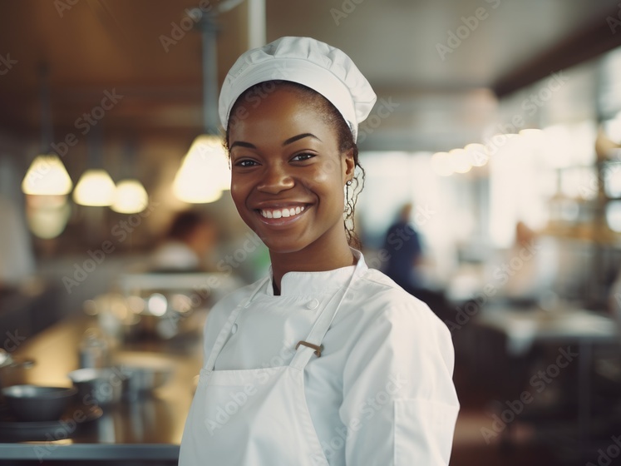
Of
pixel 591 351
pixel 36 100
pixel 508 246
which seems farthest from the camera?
pixel 508 246

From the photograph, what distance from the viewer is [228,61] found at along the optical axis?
4717mm

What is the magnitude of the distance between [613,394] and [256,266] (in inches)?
166

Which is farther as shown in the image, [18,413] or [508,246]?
[508,246]

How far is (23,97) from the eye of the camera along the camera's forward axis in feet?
19.7

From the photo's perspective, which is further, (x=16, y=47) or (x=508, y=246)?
(x=508, y=246)

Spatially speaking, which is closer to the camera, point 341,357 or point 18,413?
point 341,357

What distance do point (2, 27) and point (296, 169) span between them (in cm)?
309

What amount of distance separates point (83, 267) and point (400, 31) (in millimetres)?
6277

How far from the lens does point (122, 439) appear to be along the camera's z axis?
2.01m

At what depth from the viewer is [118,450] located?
1.97 m

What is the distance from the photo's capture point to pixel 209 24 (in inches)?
120

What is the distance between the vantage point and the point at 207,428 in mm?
1251

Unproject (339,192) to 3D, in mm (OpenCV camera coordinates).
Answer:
(52, -72, 1236)

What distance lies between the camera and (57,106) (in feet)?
22.1

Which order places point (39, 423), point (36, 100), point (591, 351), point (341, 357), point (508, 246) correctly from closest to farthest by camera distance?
point (341, 357), point (39, 423), point (591, 351), point (36, 100), point (508, 246)

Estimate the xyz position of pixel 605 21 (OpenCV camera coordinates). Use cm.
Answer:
(173, -124, 410)

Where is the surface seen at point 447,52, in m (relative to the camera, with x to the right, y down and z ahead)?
(0.95, -1.26, 4.83)

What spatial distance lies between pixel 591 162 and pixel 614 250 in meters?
1.10

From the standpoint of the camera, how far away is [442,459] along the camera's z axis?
1087mm

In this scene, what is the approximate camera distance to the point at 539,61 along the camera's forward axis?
17.0 ft

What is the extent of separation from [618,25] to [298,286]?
12.1 ft

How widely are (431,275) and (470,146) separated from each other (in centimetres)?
224
